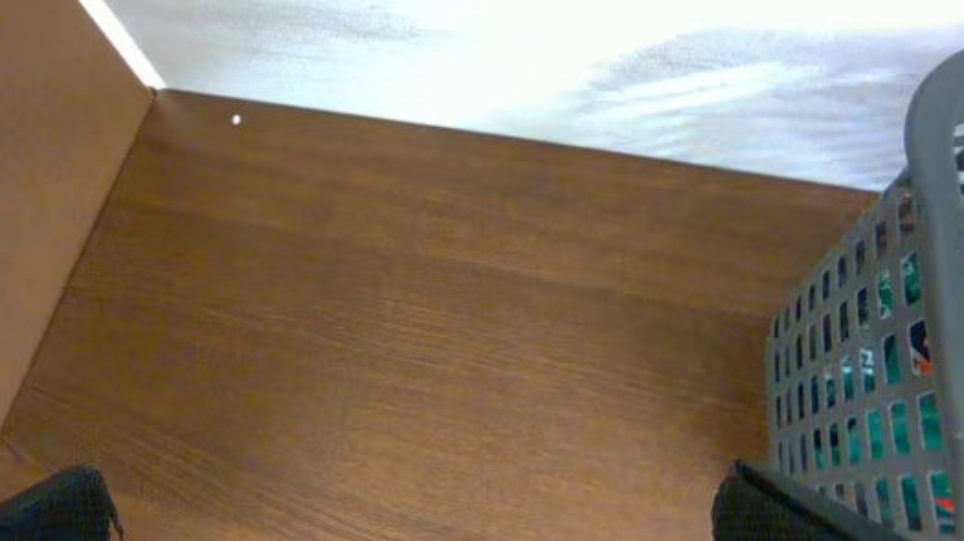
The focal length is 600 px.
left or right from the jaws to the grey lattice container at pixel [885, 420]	Right.
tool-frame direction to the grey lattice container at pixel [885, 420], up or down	Down.
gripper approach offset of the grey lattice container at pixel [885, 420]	162 millimeters.
